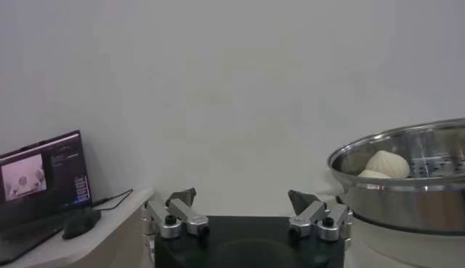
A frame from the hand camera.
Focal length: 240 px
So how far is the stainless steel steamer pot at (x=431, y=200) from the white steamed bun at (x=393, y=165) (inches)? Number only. 7.5
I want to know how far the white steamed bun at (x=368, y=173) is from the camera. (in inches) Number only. 18.2
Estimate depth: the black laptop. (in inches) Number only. 29.7
